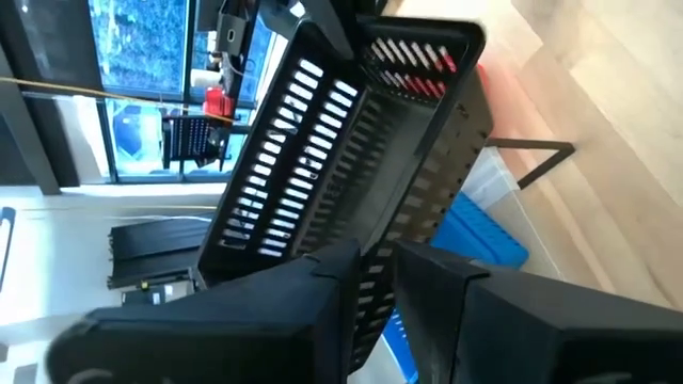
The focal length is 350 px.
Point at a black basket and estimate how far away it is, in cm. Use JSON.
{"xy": [333, 181], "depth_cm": 26.1}
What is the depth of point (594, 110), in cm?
36.6
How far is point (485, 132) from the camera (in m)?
0.184
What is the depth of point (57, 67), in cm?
230.8
